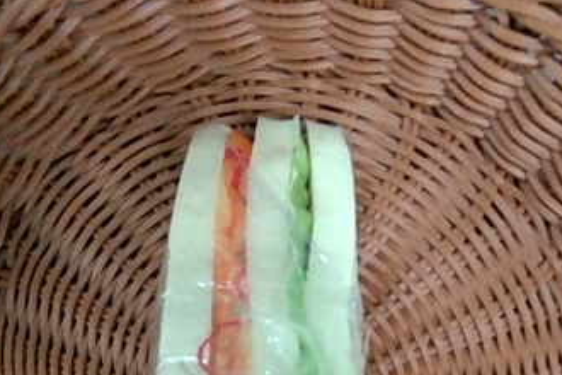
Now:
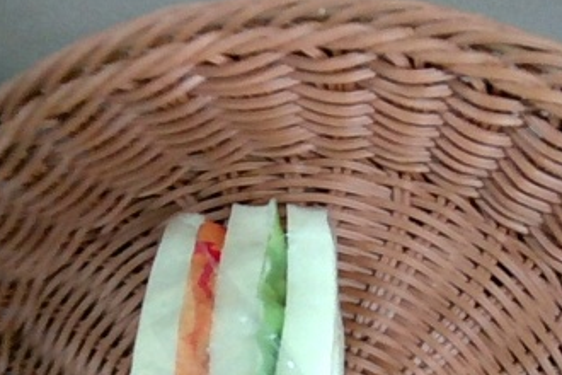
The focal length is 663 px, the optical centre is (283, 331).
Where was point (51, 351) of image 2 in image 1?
[49, 235]
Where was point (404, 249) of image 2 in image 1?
[405, 178]
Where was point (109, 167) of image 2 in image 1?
[131, 55]
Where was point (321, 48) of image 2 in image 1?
out of view
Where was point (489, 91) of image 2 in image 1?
[512, 26]
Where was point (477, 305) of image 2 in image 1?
[467, 242]
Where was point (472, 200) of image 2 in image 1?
[477, 140]
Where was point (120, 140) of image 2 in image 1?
[146, 27]
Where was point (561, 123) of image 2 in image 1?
out of view
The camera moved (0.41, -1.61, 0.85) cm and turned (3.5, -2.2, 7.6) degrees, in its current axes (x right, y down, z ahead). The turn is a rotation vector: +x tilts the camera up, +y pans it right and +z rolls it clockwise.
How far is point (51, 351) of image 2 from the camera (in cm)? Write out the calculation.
In image 1: (49, 235)
Lens distortion: small
With the camera's turn undone = (49, 235) rotated by (-3.5, 2.2, -7.6) degrees = (71, 306)
Parallax in y = 306 - 351 = -45 px
Pixels from centre = 306 - 331 = -25 px
Depth = (focal length * move down - pixels from centre * move ahead) / parallax = (663 * (-1.61) - (-25) * 0.85) / (-45) = (-1067.43 - (-21.25)) / (-45) = -1046.18 / (-45) = 23.2 cm
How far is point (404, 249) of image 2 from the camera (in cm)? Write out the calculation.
In image 1: (405, 178)
Lens distortion: small
With the camera's turn undone = (405, 178) rotated by (-3.5, 2.2, -7.6) degrees = (411, 203)
Parallax in y = 203 - 249 = -46 px
Pixels from centre = 203 - 331 = -128 px
Depth = (focal length * move down - pixels from centre * move ahead) / parallax = (663 * (-1.61) - (-128) * 0.85) / (-46) = (-1067.43 - (-108.8)) / (-46) = -958.63 / (-46) = 20.8 cm
